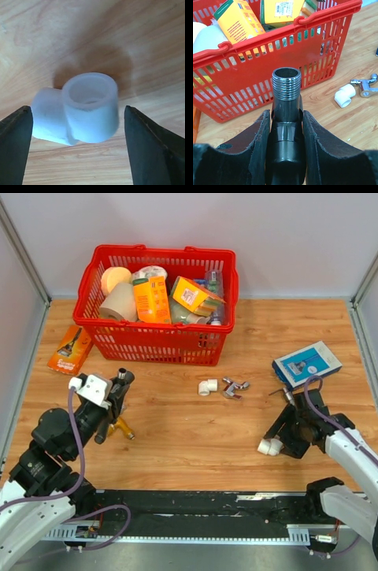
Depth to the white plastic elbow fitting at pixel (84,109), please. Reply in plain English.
From the viewpoint of this photo, the white plastic elbow fitting at pixel (84,109) is 13.3 centimetres away.
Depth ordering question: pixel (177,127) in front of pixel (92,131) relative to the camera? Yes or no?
no
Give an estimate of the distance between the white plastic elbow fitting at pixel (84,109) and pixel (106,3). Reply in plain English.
The vector from the white plastic elbow fitting at pixel (84,109) to pixel (106,3) has a length of 5.9 centimetres.
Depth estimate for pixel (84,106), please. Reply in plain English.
From where the picture was taken, pixel (84,106) is about 13.5 centimetres away.
